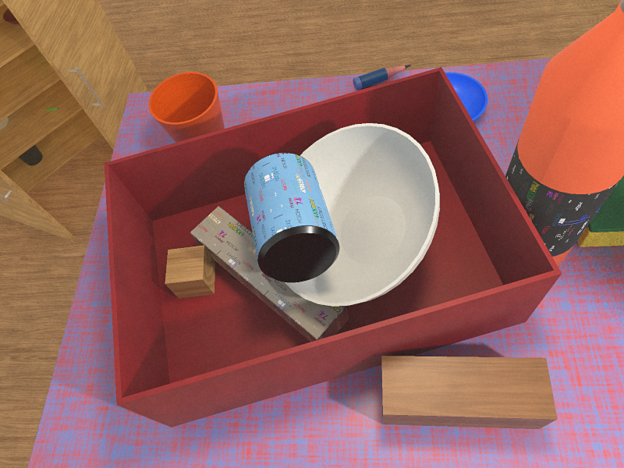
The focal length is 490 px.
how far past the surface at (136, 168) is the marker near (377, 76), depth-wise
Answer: Along the optical axis, the marker near (377, 76) is offset behind the surface at (136, 168) by 14.4 cm.
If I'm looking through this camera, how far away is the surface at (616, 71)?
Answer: Along the camera's viewing axis, the surface at (616, 71) is 31.8 cm out.
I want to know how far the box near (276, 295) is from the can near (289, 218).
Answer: The distance separating the box near (276, 295) and the can near (289, 218) is roughly 12.0 cm.
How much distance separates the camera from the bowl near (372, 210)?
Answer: The depth of the bowl near (372, 210) is 53.4 cm.
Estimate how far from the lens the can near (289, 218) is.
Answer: Along the camera's viewing axis, the can near (289, 218) is 41.9 cm out.
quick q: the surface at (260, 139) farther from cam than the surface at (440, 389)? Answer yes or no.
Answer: Yes
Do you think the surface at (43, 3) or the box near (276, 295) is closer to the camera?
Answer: Comparing the surface at (43, 3) with the box near (276, 295), the nearer to the camera is the box near (276, 295).
